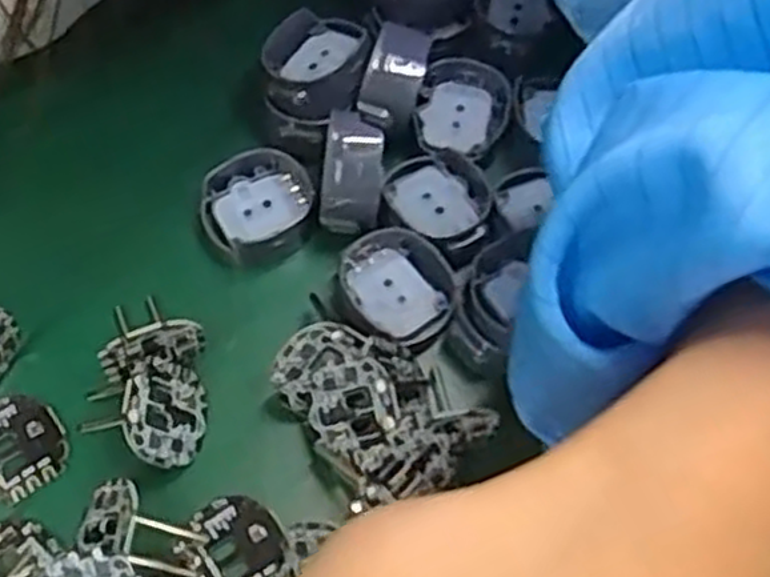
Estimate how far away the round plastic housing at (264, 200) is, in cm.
23.6
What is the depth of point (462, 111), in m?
0.240
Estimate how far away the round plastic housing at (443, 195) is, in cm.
23.4
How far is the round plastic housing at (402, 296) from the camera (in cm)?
22.2
